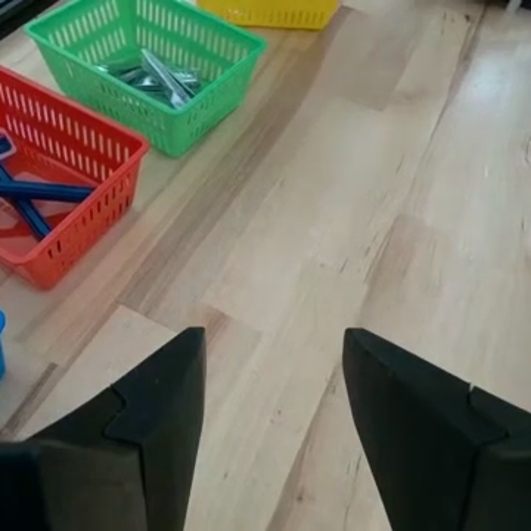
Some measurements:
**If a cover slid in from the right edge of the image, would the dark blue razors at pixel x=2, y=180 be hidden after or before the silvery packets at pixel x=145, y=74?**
after

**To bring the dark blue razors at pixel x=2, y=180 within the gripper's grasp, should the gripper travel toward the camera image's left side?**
yes

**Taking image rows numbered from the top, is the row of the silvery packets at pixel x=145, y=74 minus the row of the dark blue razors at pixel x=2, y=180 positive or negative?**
negative

